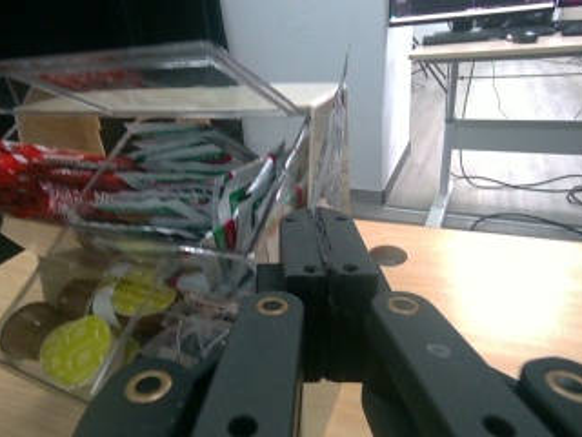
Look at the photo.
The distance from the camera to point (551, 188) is 1982 mm.
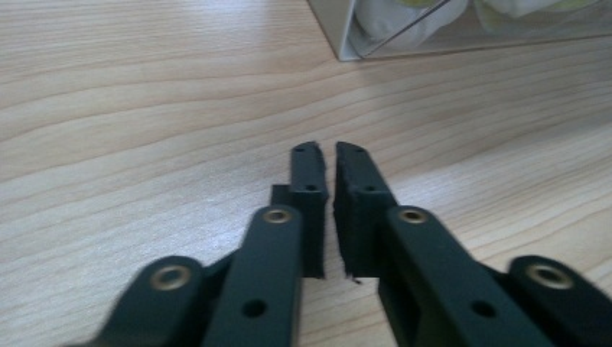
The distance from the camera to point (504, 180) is 151 mm.
